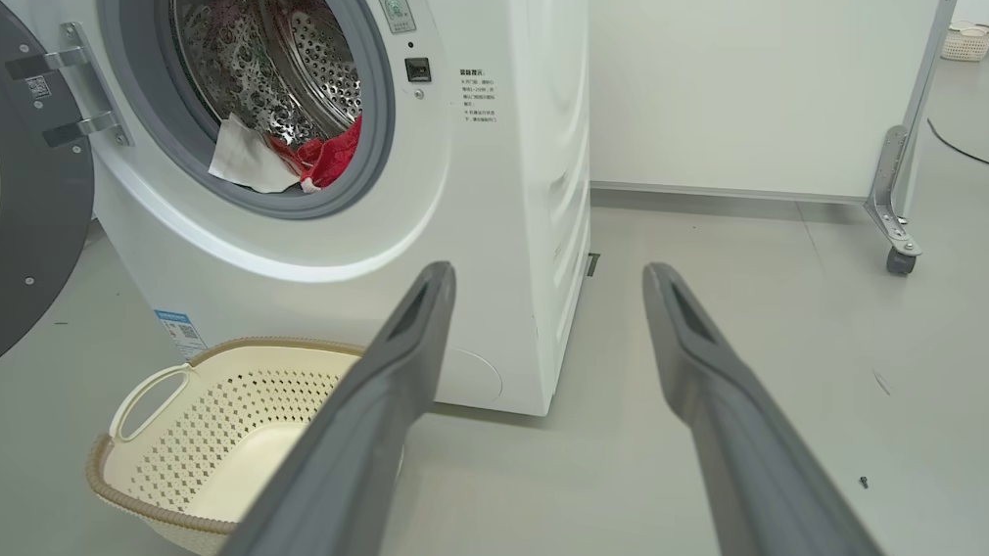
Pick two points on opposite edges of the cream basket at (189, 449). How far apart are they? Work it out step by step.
True span ≈ 22.5 cm
Endpoints: (140, 517), (269, 339)
Apparent span = sqrt((269 - 140)^2 + (517 - 339)^2) = 220 px
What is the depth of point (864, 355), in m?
0.66
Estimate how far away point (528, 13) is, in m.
0.40
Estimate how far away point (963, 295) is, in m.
0.74
